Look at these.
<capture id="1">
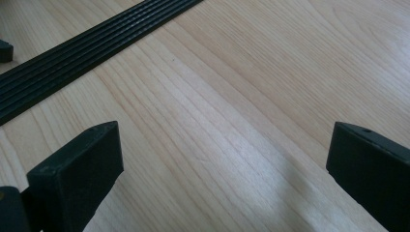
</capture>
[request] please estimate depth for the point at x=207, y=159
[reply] 12.0 centimetres
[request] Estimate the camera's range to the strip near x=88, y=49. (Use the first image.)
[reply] 15.5 centimetres
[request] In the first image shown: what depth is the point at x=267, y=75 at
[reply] 14.3 centimetres
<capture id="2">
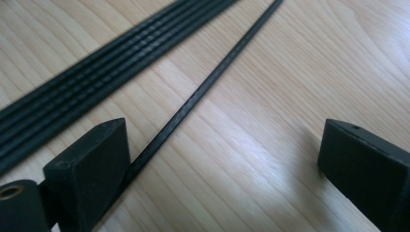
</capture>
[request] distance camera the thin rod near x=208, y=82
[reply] 11.0 centimetres
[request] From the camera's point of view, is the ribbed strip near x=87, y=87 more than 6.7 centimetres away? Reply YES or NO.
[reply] YES
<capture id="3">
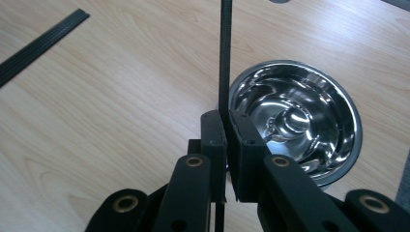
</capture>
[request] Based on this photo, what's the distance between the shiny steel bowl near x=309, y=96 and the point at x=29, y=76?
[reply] 35.7 centimetres
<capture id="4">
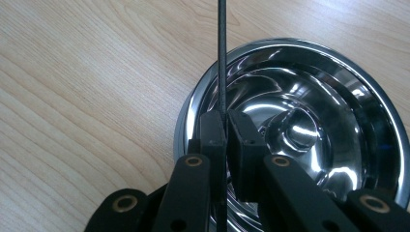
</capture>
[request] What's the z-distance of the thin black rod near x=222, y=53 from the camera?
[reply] 10.8 centimetres
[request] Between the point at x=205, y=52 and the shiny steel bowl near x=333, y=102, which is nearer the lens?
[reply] the shiny steel bowl near x=333, y=102
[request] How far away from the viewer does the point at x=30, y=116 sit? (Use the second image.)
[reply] 10.1 centimetres
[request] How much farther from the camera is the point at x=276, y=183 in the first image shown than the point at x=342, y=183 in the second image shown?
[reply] 3.8 centimetres
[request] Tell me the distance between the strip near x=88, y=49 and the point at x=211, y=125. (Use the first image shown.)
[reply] 10.9 centimetres
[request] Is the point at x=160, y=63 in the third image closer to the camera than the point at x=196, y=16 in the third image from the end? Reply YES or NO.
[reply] NO
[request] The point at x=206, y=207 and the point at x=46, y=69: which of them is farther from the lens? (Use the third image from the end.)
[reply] the point at x=46, y=69
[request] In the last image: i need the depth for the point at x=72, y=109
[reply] 16.9 centimetres
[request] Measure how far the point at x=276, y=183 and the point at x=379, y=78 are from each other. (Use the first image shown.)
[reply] 10.1 centimetres
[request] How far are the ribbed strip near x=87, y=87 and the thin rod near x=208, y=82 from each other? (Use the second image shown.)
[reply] 6.2 centimetres
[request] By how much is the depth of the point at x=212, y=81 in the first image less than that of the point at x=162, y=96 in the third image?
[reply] 12.6 centimetres
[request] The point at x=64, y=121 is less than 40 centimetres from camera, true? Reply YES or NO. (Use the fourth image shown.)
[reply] YES
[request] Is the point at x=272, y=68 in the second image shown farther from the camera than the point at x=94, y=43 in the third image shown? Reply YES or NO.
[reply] NO
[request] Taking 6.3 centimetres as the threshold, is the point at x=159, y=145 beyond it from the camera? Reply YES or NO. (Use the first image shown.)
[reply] YES
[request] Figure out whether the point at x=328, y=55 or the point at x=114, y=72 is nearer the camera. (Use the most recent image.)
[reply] the point at x=328, y=55
